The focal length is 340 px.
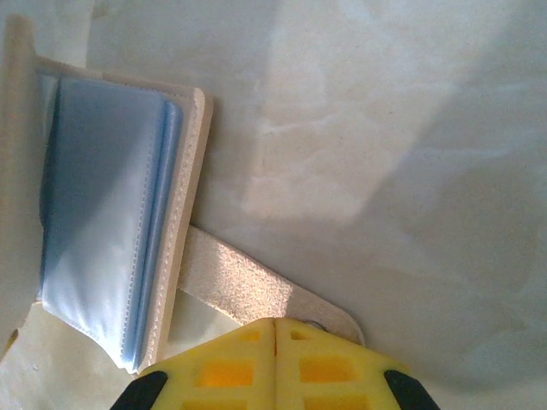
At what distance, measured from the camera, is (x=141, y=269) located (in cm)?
10.8

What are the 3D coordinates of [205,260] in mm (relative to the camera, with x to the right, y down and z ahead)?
(-21, 17, 106)

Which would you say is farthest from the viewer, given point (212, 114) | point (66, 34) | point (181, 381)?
point (66, 34)

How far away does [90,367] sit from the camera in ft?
0.494

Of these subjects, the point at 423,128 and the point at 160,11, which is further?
the point at 160,11

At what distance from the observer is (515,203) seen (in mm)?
66

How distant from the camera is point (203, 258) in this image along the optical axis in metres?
0.107

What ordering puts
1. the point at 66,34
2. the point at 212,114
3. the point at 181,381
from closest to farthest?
1. the point at 181,381
2. the point at 212,114
3. the point at 66,34

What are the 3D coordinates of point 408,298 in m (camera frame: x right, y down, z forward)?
(0.031, 0.022, 0.078)

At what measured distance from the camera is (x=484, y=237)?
6.9 cm

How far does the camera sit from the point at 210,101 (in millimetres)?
100

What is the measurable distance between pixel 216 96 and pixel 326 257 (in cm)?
5.8

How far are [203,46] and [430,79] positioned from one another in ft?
0.221

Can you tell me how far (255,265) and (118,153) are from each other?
0.056m

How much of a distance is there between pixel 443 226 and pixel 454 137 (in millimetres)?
19

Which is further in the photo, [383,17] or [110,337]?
[110,337]

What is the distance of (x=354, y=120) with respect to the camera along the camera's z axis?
0.082 meters

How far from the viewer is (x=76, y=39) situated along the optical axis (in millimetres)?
138

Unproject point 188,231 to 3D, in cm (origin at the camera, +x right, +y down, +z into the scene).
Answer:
(-2.7, 0.8, 10.9)

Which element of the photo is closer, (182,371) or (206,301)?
(182,371)

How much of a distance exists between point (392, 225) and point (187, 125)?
6.3cm

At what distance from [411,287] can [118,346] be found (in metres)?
0.097

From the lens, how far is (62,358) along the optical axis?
0.163m
